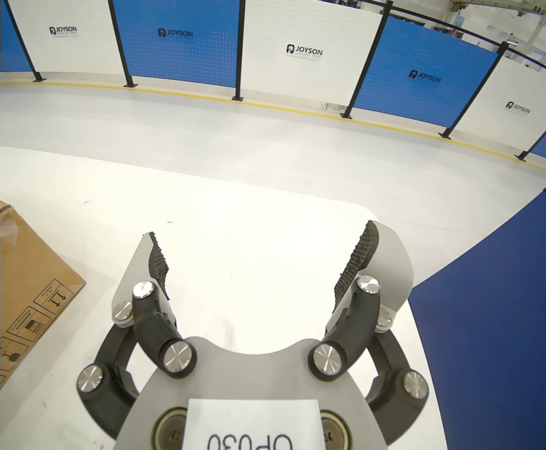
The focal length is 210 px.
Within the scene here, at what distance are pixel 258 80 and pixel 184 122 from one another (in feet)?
3.52

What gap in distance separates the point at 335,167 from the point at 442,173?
1177 millimetres

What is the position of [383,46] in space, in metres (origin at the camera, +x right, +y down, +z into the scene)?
(1.320, -1.867, 1.972)

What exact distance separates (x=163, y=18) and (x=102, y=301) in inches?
116.48

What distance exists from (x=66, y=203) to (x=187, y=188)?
0.22 metres

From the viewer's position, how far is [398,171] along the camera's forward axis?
1.81 metres

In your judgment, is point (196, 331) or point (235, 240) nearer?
point (196, 331)

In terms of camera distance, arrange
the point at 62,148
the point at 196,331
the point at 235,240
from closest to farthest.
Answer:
the point at 196,331
the point at 235,240
the point at 62,148

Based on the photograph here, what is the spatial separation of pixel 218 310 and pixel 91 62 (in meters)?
3.60

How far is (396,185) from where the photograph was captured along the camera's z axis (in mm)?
1673

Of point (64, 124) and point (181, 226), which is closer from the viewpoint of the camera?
point (181, 226)

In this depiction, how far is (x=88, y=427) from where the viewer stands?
0.664ft

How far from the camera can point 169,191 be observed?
1.437ft

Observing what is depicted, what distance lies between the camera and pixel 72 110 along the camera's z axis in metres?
2.01

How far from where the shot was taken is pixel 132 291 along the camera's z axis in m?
0.09

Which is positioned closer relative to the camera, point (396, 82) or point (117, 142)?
point (117, 142)

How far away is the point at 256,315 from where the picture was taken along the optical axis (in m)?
0.30

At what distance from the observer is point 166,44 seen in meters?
2.20

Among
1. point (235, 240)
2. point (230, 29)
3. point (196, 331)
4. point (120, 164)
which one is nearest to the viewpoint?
point (196, 331)

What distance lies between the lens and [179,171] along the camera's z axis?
4.935 ft

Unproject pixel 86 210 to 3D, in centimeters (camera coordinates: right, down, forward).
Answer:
(-32.0, -2.6, 38.4)

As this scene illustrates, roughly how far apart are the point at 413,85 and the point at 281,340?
312.4cm

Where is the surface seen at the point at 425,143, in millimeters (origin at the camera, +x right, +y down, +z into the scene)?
(1978, -956, 2292)
